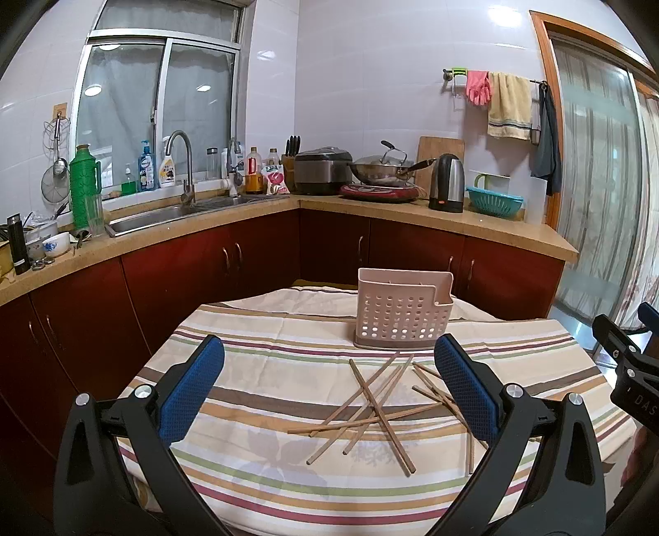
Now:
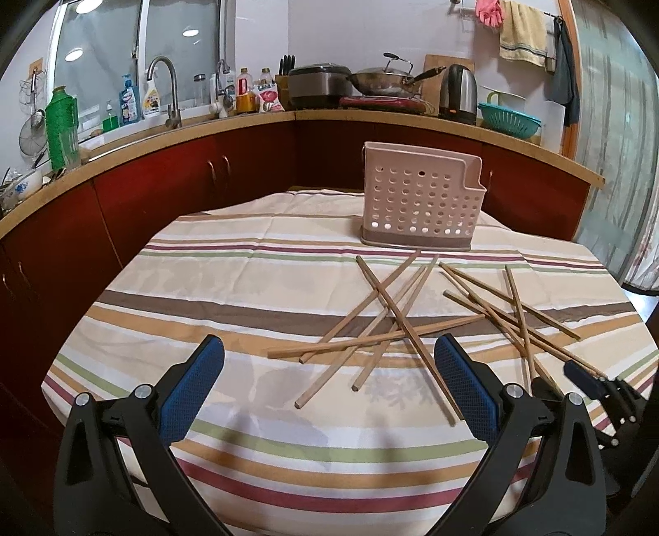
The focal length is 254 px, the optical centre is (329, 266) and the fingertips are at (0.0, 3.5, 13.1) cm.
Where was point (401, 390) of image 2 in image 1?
[374, 454]
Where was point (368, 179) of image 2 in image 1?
[360, 302]
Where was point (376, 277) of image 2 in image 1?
[363, 377]
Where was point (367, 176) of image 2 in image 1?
[359, 299]
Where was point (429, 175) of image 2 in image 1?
[407, 298]
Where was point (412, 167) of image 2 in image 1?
[393, 294]
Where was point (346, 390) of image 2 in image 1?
[339, 454]
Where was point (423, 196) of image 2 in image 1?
[402, 313]
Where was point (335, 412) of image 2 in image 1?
[331, 466]
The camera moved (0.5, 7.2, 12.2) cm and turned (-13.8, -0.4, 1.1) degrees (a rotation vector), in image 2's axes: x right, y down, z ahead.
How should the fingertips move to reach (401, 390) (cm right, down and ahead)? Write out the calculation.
Same point in image 1: (374, 454)
Lens distortion: too large to triangulate
Depth by eye ~ 19.1 cm
Right of the camera ~ 6.1 cm
Down from the camera ~ 10.5 cm
Offset = (right, down, depth) - fingertips = (6.1, 10.5, 19.1) - (0.0, 3.5, 13.1) = (6.1, 7.0, 6.0) cm
Is that point where the fingertips would close? no
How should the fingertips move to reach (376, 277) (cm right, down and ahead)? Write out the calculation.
Same point in image 1: (363, 377)
Lens distortion: too large to triangulate
Depth by eye ~ 31.4 cm
Right of the camera = (x - centre x) * depth / focal length = (376 - 329) * 31.4 / 254 = 5.8 cm
Down from the camera = (y - centre y) * depth / focal length = (277 - 266) * 31.4 / 254 = 1.4 cm
Offset = (right, down, depth) - fingertips = (5.8, 1.4, 31.4) - (0.0, 3.5, 13.1) = (5.8, -2.1, 18.3) cm
Is that point where the fingertips would close? no
